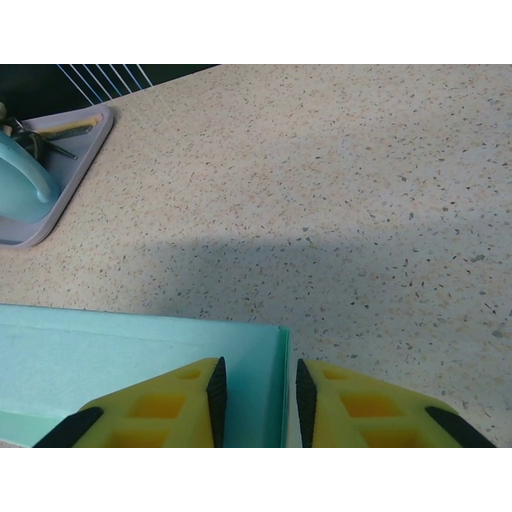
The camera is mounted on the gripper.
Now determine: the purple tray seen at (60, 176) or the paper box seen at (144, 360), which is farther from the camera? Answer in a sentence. The purple tray is farther.
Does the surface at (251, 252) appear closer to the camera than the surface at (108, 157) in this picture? yes
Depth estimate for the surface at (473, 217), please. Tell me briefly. Depth: 7.6 inches.
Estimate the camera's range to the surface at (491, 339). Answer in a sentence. I'd estimate 6.3 inches.
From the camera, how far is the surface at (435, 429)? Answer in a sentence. I'd estimate 2.2 inches.
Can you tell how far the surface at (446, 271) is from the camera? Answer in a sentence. That's 7.2 inches.
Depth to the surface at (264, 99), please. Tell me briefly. Somewhere near 12.7 inches.
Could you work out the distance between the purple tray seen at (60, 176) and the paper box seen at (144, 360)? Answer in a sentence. That's roughly 15.2 inches.
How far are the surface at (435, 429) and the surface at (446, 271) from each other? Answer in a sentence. The distance is about 6.1 inches.
